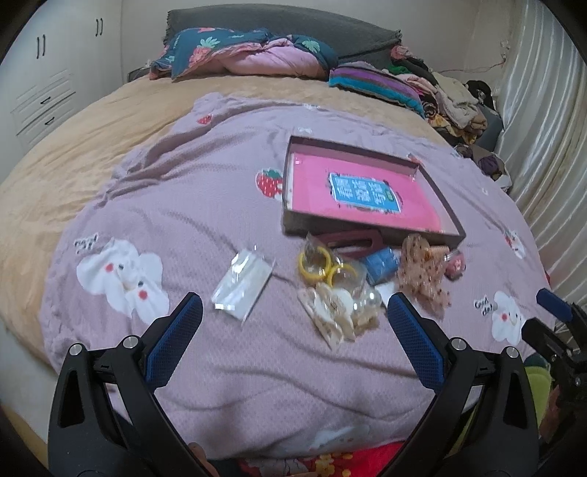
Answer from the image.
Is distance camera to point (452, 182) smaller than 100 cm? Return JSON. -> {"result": true}
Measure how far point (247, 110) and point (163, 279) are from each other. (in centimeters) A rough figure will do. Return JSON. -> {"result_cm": 51}
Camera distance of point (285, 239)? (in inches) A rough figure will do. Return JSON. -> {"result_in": 11}
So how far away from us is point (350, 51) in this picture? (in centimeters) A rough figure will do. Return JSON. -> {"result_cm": 147}
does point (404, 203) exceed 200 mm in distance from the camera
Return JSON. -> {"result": true}
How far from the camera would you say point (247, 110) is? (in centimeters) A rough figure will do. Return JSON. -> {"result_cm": 55}
